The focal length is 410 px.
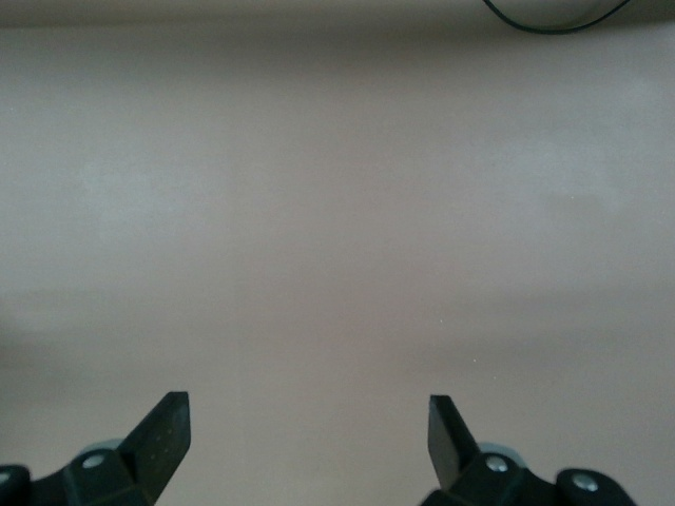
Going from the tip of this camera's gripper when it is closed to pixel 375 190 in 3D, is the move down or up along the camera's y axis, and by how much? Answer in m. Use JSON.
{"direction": "up", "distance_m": 0.152}

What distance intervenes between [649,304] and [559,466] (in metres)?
0.281

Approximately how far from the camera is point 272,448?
0.608m

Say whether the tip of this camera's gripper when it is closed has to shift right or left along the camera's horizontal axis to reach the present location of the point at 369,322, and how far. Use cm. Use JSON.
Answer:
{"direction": "right", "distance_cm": 5.4}

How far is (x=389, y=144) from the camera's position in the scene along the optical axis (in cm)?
58.0

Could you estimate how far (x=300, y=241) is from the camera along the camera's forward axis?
587mm

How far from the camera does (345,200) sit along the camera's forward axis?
584 millimetres

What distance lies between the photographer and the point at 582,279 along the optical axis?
600 millimetres

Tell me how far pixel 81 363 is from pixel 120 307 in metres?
0.102

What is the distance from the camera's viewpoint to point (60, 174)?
1.880 feet

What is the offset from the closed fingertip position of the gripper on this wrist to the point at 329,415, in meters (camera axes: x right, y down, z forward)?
(-0.005, 0.181, 0.443)

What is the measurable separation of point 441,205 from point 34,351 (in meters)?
0.629

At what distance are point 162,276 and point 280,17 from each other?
402mm

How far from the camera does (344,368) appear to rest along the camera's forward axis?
60.2 centimetres

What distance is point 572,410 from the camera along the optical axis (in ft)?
2.012

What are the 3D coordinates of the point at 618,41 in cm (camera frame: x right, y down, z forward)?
(39.7, -30.4, 57.7)

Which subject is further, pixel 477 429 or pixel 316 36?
pixel 477 429

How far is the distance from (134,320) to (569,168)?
2.195ft

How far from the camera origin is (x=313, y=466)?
61.1 cm

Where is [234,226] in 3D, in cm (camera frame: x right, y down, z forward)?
(-15.1, -4.1, 58.4)

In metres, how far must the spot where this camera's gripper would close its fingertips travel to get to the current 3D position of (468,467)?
0.073

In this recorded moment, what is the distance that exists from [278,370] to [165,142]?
365 millimetres

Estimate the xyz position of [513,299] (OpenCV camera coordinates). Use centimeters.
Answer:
(25.5, 6.7, 60.0)

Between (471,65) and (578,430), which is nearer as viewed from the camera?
(471,65)
